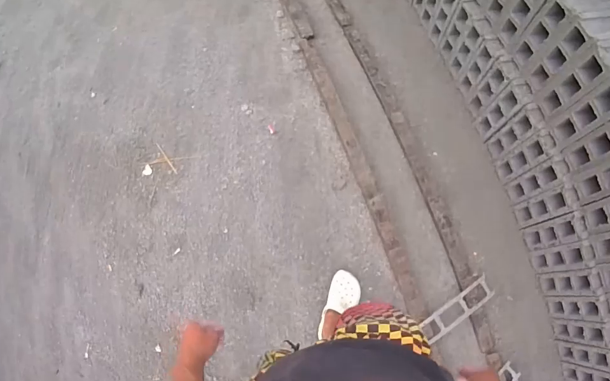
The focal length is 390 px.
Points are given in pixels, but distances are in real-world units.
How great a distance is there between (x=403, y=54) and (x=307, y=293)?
108.9 cm

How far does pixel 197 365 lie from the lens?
0.563m

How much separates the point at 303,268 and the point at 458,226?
59.7 centimetres

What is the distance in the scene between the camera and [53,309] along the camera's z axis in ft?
4.552

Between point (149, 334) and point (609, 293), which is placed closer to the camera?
point (609, 293)

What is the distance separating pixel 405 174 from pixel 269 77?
679 millimetres

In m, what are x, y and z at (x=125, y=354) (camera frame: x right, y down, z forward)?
(-0.716, 0.617, 1.321)

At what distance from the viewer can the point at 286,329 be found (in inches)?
51.64

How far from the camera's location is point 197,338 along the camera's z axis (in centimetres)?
61.3

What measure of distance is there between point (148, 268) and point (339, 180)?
80.4cm

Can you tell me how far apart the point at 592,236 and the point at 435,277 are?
1.942 ft

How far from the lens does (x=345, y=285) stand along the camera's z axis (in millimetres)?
1314

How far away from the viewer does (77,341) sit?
1.333 m

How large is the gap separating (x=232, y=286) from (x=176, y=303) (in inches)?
9.18

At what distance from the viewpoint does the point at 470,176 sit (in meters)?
1.453

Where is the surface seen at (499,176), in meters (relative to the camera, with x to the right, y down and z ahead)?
(0.765, -0.078, 1.419)

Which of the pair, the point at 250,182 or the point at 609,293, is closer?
the point at 609,293

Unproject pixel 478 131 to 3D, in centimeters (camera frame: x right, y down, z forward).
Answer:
(70.1, -26.0, 148.4)

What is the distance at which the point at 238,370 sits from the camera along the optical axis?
1294 mm

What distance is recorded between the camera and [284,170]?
1.487 m
